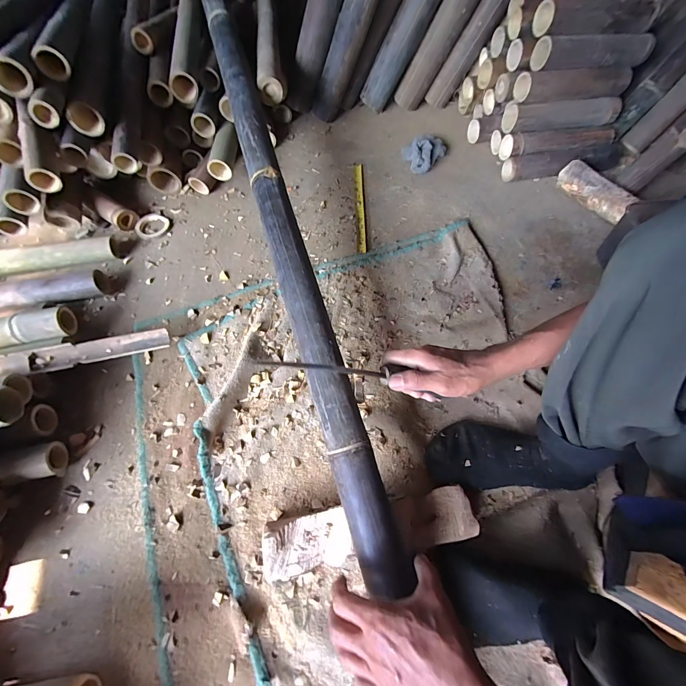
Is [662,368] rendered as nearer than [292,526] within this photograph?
Yes

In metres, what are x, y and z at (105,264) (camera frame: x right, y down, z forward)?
(-0.528, -0.176, 0.730)

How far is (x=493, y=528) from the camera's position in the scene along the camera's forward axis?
1.653ft

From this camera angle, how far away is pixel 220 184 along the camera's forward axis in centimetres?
81.4

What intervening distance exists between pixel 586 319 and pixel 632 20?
2.868ft

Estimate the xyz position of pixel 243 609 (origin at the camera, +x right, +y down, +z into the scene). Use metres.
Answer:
(-0.138, 0.368, 0.454)

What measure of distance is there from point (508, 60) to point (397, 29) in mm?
278

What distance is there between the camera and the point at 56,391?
1.963 feet

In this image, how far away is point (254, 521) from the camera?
1.670ft

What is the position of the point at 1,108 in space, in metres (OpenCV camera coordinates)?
(-0.564, -0.387, 0.542)

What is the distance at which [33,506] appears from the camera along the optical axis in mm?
521

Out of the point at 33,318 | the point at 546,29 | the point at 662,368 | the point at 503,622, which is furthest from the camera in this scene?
the point at 546,29

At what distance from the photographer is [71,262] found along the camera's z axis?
0.707 m

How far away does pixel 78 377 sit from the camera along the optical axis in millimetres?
613

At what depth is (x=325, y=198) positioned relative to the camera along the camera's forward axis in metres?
0.819

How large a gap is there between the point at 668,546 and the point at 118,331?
2.896ft

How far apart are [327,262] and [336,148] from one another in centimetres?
37.9

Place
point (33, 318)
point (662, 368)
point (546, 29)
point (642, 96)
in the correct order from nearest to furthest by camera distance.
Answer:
point (662, 368) < point (33, 318) < point (546, 29) < point (642, 96)

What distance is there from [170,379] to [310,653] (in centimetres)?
47.8

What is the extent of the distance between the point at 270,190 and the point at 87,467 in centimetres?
56.9

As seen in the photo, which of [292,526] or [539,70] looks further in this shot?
[539,70]

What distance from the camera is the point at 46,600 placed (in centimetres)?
47.4

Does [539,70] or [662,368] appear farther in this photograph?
[539,70]
